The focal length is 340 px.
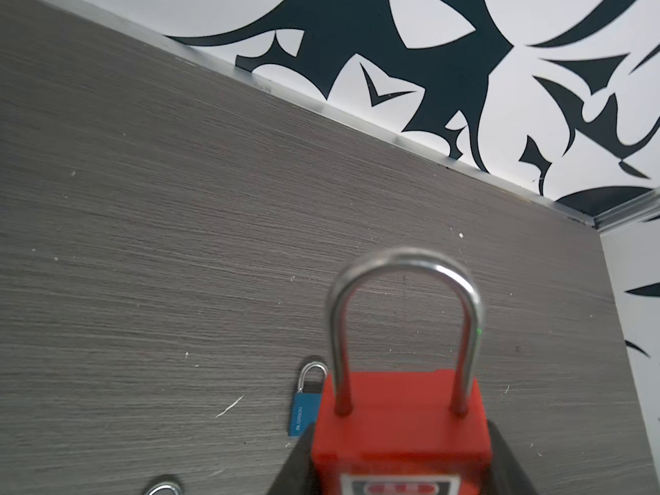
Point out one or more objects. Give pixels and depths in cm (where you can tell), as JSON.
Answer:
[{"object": "tall silver shackle", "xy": [406, 322]}, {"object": "red padlock", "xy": [401, 449], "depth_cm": 7.1}]

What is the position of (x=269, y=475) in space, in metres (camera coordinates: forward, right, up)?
(0.314, -0.049, -0.186)

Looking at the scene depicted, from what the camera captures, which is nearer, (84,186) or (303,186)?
(84,186)

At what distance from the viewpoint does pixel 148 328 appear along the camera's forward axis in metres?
0.33

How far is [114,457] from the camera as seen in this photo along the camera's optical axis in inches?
11.43

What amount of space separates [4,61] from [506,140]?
593mm

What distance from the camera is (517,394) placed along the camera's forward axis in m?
0.43

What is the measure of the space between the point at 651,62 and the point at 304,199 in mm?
478

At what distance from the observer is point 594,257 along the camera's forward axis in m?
0.61

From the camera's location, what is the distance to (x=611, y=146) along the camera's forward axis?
50.5 centimetres

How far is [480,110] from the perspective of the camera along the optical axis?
481 mm

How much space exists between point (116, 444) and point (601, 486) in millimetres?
594

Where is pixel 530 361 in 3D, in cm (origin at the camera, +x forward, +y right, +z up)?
(45.9, 29.8, -15.9)

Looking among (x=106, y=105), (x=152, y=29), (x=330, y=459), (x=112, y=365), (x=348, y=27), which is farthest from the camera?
(x=152, y=29)

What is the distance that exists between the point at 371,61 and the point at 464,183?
230 mm

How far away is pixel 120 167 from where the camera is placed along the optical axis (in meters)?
0.36

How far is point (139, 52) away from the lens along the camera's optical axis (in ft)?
1.34

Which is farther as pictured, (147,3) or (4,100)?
(147,3)
